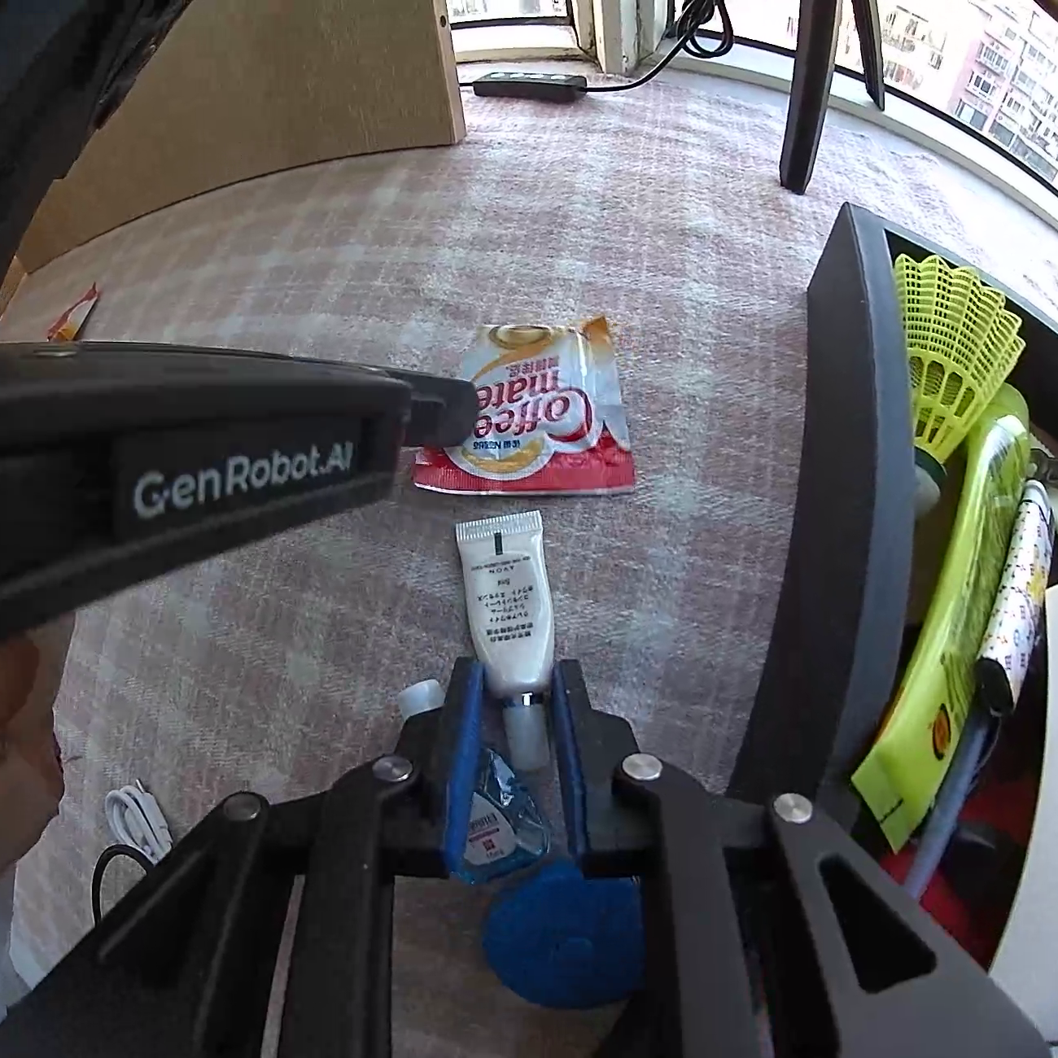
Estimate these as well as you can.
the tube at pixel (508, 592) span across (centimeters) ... 2
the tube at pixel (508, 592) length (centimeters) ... 7
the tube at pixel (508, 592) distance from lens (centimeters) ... 13
